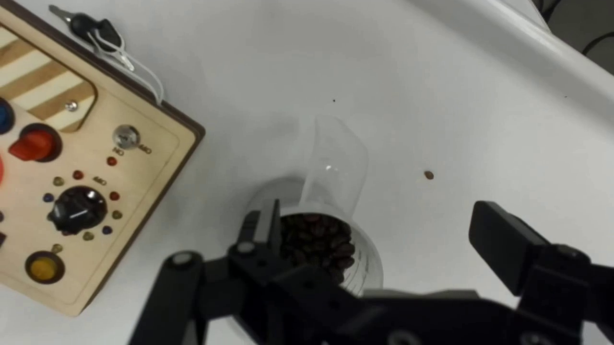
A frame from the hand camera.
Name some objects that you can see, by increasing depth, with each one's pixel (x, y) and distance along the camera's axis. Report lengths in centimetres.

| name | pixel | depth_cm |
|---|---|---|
| wooden control panel box | [88, 154] | 20.8 |
| coffee bean | [317, 230] | 21.1 |
| coffee bean | [312, 218] | 21.1 |
| coffee bean | [345, 249] | 21.2 |
| coffee bean | [338, 240] | 21.2 |
| coffee bean | [300, 224] | 21.3 |
| coffee bean | [345, 262] | 21.4 |
| clear plastic cup | [333, 182] | 25.7 |

